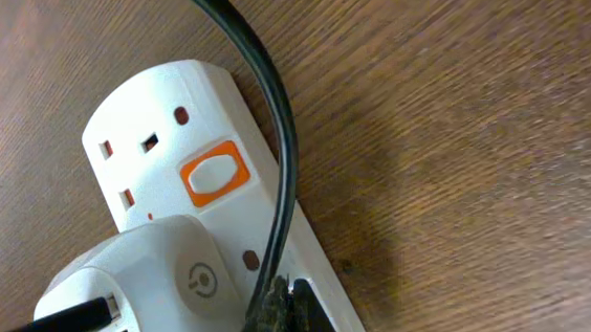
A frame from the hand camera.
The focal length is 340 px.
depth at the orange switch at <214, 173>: 12cm.
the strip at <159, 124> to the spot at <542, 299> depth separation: 2cm.
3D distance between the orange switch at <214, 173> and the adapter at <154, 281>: 4cm.
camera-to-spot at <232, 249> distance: 11cm.
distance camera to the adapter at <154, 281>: 9cm.
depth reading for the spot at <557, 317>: 10cm.
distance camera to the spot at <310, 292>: 8cm.
